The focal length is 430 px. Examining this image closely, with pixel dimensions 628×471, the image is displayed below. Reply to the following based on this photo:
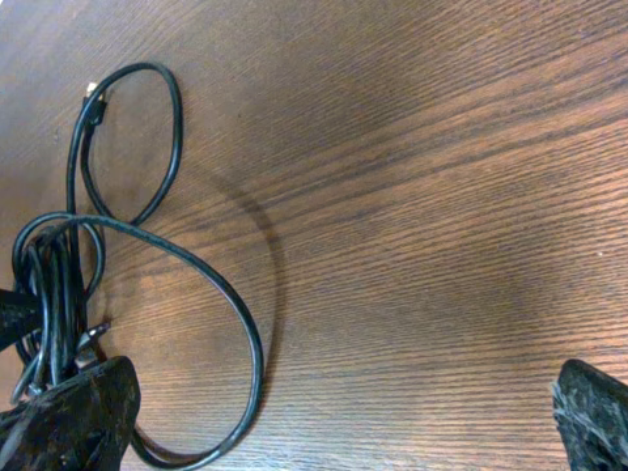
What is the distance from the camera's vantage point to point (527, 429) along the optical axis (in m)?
0.14

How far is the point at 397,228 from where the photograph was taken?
0.18 m

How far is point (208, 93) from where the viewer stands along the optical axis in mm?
275

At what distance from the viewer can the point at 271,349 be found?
0.726 feet

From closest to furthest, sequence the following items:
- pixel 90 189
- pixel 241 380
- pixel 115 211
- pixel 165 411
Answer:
pixel 241 380 → pixel 165 411 → pixel 115 211 → pixel 90 189

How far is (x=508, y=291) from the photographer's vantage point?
14.9 centimetres

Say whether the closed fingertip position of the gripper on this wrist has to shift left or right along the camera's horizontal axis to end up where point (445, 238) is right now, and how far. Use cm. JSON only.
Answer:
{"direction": "right", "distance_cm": 4.5}

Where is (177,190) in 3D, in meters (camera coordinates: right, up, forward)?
(-0.089, 0.030, 0.287)

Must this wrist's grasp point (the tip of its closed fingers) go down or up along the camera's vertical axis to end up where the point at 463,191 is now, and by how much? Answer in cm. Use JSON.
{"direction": "up", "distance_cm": 5.2}

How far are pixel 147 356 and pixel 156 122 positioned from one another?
0.536 ft

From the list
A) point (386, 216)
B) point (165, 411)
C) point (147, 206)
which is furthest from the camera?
point (147, 206)

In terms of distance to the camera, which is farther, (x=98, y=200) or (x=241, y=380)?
(x=98, y=200)

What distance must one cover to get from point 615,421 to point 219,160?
0.770 feet

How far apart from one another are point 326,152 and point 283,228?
0.04 meters

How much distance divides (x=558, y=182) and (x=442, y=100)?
0.190 ft

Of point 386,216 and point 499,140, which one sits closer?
point 499,140

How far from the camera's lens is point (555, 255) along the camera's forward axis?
0.14 m

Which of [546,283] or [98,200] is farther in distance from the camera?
[98,200]

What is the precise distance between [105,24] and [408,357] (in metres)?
0.38

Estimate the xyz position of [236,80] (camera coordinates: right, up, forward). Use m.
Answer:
(-0.046, 0.093, 0.259)

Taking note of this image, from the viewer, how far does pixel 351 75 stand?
204 millimetres

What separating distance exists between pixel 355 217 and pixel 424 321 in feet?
0.18

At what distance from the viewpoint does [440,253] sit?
167 mm

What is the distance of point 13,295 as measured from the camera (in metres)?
0.30

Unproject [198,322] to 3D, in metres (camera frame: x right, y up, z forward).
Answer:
(-0.069, -0.052, 0.262)

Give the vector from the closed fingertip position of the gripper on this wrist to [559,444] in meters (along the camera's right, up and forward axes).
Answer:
(0.074, -0.035, 0.040)

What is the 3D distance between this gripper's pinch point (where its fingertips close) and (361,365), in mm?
95
